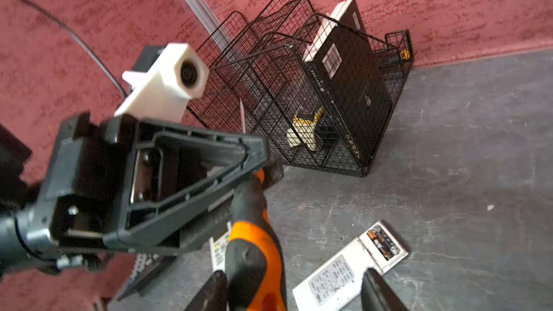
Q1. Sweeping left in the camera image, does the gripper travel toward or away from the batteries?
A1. away from

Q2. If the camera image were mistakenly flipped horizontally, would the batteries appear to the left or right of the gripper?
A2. left

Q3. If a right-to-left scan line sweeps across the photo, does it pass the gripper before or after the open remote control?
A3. after

